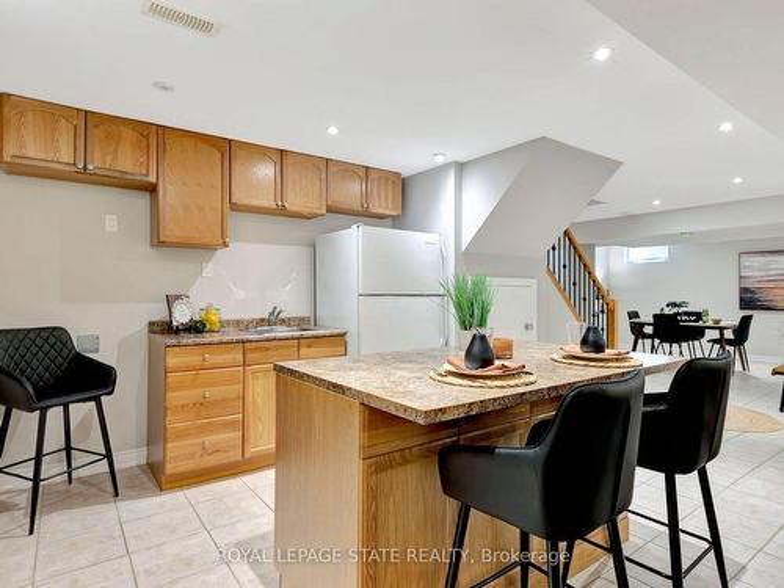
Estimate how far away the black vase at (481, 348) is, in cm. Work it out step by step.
Opposite edges: (479, 330), (479, 369)
True size ≈ 13.5 cm
Size in the image = 369 − 330 = 39 px
Focal length ≈ 470 px
Depth = focal length × true size / size in the image = 470 × 13.5 / 39 = 162.7 cm
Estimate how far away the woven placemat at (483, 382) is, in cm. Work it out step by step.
Opposite edges: (431, 378), (536, 380)
True size ≈ 34.5 cm
Size in the image = √((536 − 431)² + (380 − 378)²) = 105 px
Depth = focal length × true size / size in the image = 470 × 34.5 / 105 = 154.4 cm
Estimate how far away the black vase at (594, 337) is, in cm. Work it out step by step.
Opposite edges: (593, 325), (593, 353)
True size ≈ 12.1 cm
Size in the image = 353 − 325 = 28 px
Depth = focal length × true size / size in the image = 470 × 12.1 / 28 = 203.1 cm
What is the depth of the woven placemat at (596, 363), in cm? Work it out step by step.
Opposite edges: (553, 361), (641, 362)
True size ≈ 36.7 cm
Size in the image = √((641 − 553)² + (362 − 361)²) = 88 px
Depth = focal length × true size / size in the image = 470 × 36.7 / 88 = 196.0 cm
